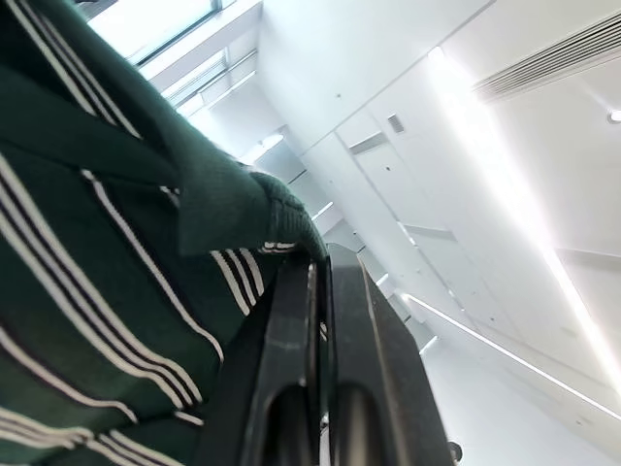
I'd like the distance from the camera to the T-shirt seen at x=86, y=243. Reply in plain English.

The T-shirt seen at x=86, y=243 is at a depth of 8.0 cm.

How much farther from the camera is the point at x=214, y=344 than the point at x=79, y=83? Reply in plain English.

The point at x=214, y=344 is more remote from the camera than the point at x=79, y=83 by 3.4 cm.

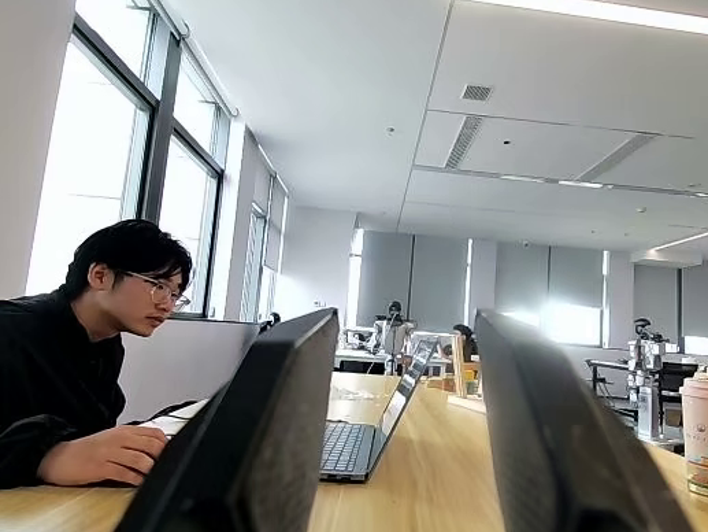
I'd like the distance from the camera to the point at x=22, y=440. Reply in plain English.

The point at x=22, y=440 is at a depth of 49.8 cm.

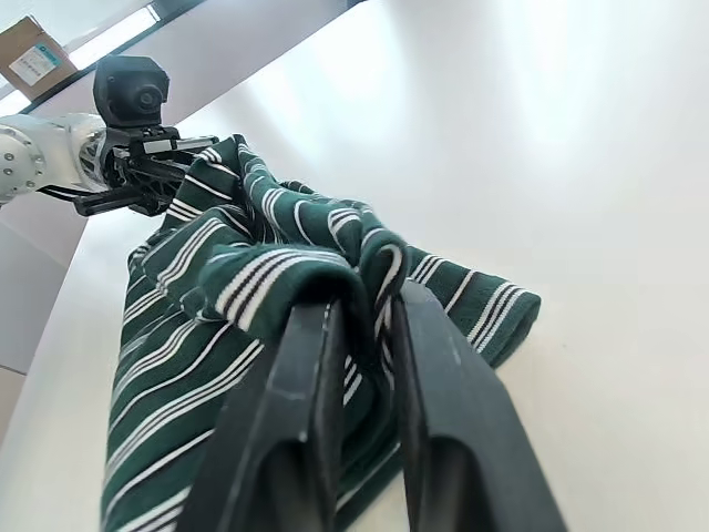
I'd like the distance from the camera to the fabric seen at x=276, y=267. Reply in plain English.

The fabric seen at x=276, y=267 is at a depth of 7.8 cm.

